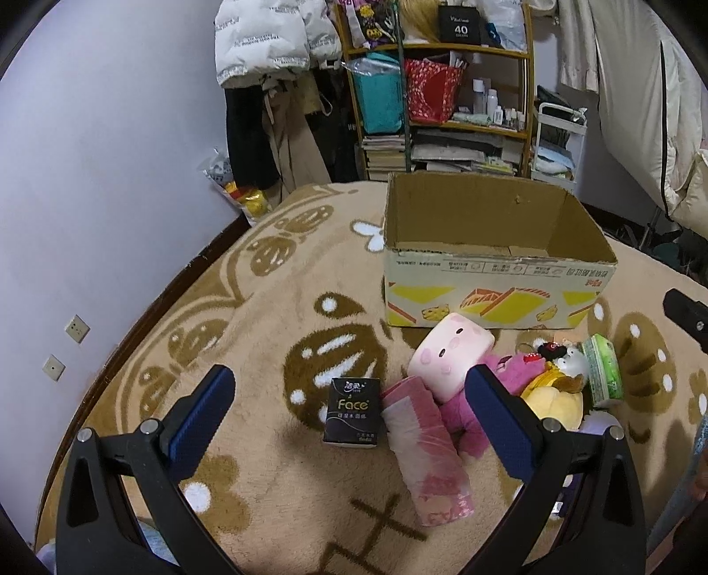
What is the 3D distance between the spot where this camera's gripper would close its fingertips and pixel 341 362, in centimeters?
15.0

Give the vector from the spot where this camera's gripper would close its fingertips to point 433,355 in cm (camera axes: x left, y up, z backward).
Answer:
(-7.2, -2.3, -9.0)

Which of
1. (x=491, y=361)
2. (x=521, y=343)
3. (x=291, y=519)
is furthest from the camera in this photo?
(x=521, y=343)

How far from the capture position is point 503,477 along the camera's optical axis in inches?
6.71

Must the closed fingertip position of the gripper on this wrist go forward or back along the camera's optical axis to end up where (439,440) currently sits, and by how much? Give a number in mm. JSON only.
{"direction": "forward", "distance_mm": 49}

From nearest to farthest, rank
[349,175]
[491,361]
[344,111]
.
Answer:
[491,361], [344,111], [349,175]

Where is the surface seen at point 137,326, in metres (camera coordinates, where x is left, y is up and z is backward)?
(0.886, -0.159, -0.881)

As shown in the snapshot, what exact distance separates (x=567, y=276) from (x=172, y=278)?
50.88 inches

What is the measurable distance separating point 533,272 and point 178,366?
424mm

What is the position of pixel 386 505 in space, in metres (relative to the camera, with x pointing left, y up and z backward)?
(-0.031, -0.185, -0.177)

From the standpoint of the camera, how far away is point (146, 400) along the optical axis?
0.891 feet

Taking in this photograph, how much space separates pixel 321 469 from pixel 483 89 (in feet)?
3.869

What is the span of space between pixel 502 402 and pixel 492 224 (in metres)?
0.314

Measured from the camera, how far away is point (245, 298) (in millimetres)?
384

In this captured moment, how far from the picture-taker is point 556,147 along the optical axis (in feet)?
2.498

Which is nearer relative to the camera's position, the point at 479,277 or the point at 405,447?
the point at 405,447

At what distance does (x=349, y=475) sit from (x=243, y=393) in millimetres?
140

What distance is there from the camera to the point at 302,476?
0.669 feet

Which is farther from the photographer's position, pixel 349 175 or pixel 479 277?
pixel 349 175

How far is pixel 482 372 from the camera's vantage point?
9.5cm

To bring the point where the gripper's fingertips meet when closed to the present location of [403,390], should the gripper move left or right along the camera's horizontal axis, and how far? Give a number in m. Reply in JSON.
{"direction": "right", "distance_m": 0.046}

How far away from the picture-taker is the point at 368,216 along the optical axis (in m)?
0.446

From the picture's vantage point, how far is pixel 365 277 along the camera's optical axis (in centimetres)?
34.5

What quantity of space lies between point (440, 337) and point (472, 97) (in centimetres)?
106.0

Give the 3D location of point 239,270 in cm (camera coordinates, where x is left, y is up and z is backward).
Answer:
(18.2, 3.0, -42.7)

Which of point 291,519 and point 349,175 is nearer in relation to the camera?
point 291,519

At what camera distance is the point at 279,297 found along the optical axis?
0.344 metres
